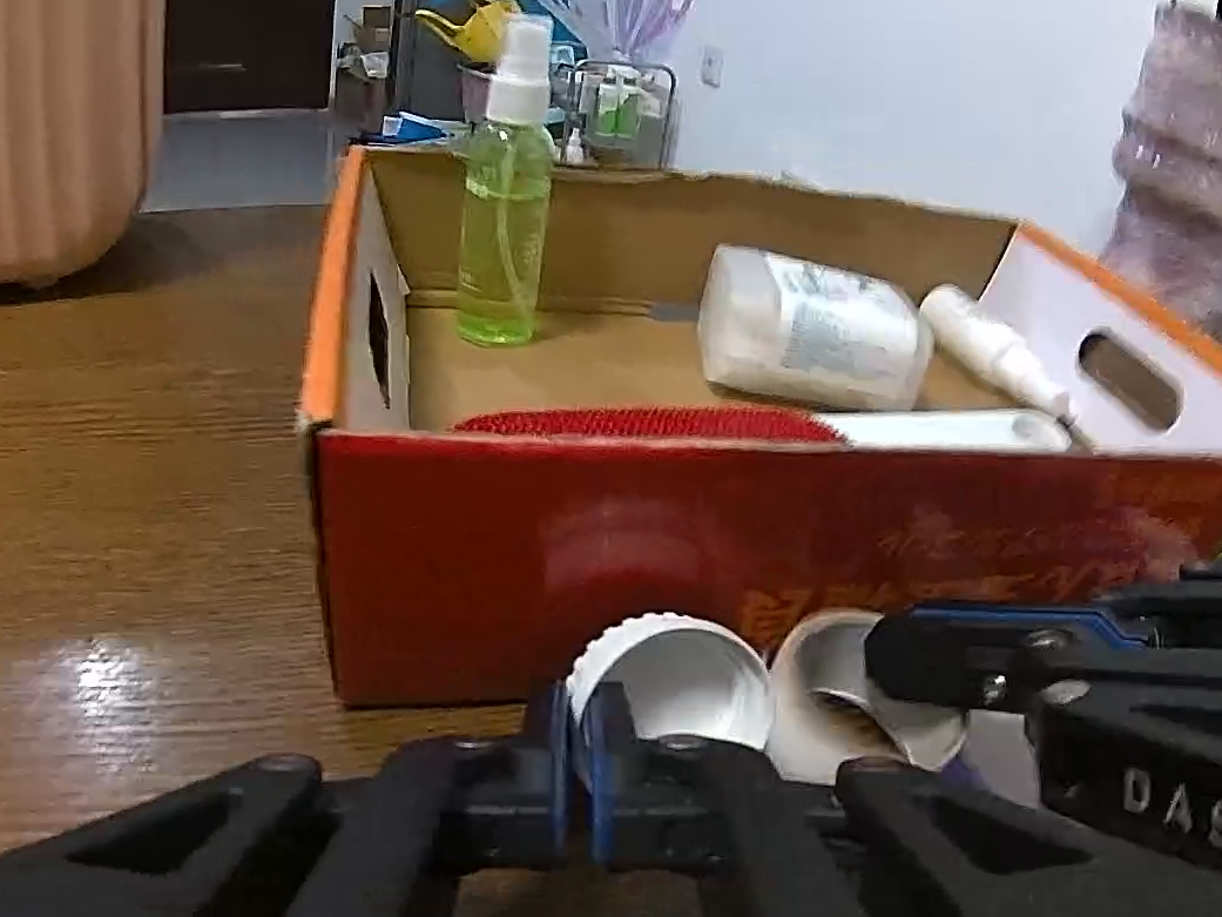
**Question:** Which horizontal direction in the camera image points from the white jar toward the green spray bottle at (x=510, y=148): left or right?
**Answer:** Left

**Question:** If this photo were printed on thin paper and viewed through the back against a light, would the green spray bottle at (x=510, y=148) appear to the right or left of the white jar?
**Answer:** Right

